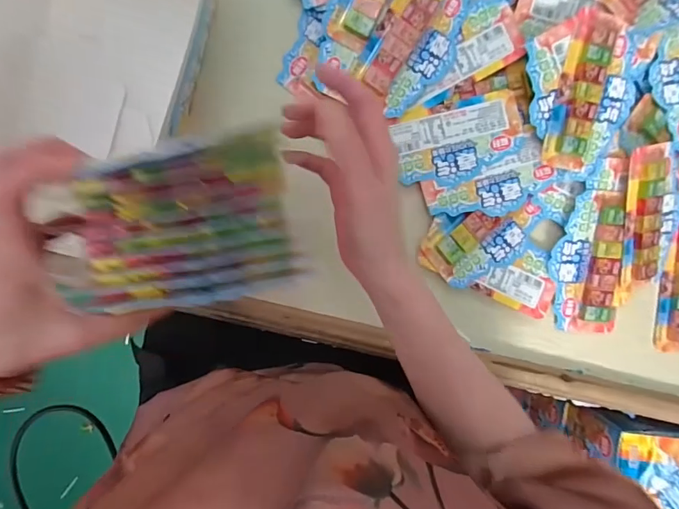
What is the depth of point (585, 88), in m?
0.402
